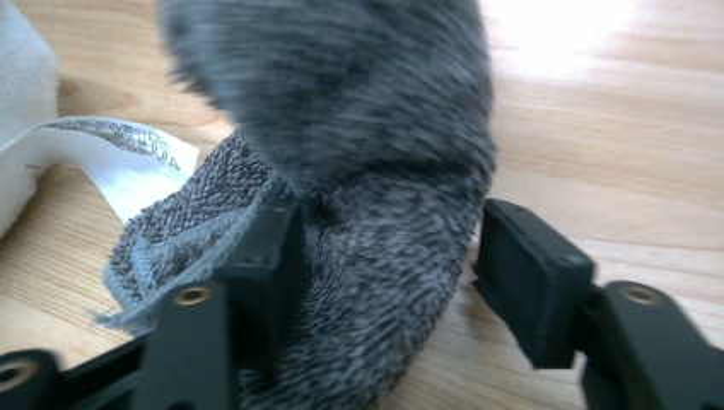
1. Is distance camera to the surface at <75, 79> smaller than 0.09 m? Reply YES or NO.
NO
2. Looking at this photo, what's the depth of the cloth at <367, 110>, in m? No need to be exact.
0.07
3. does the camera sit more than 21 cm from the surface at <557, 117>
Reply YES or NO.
NO
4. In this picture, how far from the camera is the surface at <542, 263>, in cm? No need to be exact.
7
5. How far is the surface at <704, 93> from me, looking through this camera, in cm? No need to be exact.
13
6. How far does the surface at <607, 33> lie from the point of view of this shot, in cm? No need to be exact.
14
